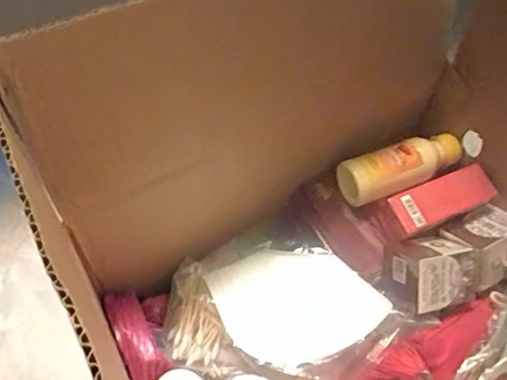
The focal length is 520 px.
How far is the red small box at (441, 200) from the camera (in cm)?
44.0
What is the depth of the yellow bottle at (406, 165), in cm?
46.7
